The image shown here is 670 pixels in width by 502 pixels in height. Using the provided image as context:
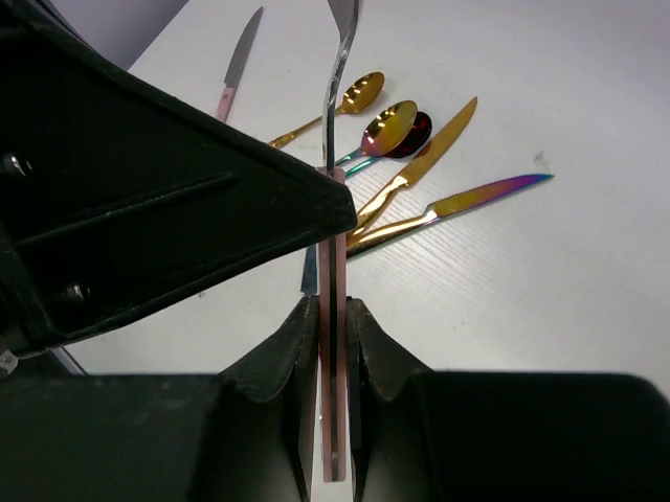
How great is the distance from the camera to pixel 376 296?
15.05 inches

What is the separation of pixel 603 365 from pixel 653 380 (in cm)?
3.6

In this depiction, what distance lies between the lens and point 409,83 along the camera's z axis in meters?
0.435

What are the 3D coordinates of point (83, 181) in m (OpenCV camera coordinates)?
(-0.057, -0.016, 0.094)

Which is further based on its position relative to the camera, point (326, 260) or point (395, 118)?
point (395, 118)

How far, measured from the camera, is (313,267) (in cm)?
39.8

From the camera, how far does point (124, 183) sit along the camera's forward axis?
0.097 meters

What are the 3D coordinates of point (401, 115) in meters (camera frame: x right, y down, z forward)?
(0.068, -0.129, 0.397)

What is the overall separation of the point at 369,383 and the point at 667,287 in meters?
0.375

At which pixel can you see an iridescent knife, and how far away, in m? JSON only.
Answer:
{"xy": [471, 199], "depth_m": 0.387}

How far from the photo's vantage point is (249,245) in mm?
110

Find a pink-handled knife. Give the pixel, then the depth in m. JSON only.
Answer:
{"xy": [241, 52], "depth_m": 0.489}

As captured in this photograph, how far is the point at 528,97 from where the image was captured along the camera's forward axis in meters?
0.404

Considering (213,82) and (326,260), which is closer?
(326,260)

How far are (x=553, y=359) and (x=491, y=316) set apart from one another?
58 millimetres

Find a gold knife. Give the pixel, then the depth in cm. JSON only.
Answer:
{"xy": [429, 157], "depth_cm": 40.7}

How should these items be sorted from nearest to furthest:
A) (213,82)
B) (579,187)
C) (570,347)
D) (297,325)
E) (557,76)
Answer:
1. (297,325)
2. (570,347)
3. (579,187)
4. (557,76)
5. (213,82)

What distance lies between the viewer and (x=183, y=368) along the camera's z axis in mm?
401

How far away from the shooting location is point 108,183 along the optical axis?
0.096m

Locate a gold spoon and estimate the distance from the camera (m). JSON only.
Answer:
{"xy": [356, 94], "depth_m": 0.427}

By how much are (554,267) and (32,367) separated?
0.518 meters
